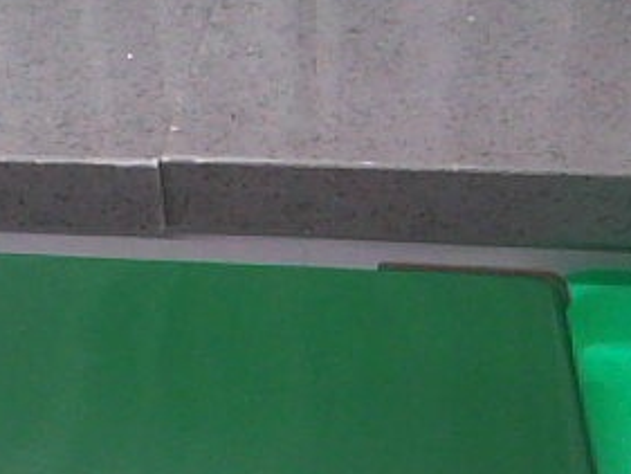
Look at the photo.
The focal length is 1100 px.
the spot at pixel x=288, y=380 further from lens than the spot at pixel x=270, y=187 no
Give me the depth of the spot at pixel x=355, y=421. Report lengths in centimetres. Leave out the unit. 40
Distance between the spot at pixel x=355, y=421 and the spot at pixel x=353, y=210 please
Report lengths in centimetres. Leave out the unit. 14
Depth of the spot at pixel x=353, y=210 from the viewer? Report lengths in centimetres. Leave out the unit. 52
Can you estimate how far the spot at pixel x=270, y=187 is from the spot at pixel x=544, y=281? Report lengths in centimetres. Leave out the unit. 13
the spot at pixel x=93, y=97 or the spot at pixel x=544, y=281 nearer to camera spot at pixel x=544, y=281
